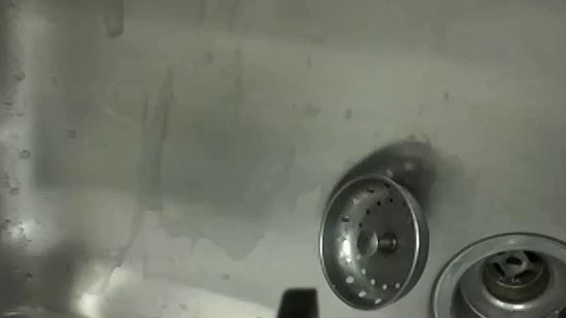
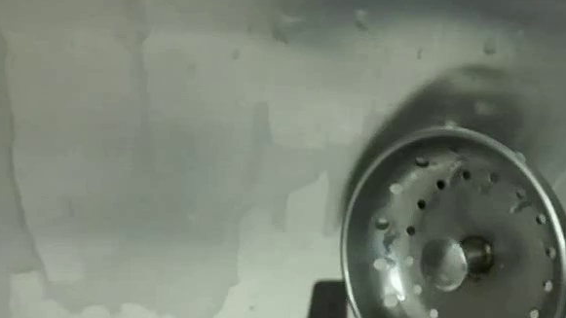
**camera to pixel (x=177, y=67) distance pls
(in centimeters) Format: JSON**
{"value_cm": 23.2}

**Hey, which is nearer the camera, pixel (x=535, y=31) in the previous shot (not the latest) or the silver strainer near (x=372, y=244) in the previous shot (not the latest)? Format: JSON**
{"value": "pixel (x=535, y=31) in the previous shot (not the latest)"}

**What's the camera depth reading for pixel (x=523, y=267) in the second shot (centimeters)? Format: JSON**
{"value_cm": 21.3}

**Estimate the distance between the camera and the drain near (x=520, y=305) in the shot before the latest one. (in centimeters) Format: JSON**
{"value_cm": 46.1}

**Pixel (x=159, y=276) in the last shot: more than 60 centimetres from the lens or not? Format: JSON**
{"value": false}

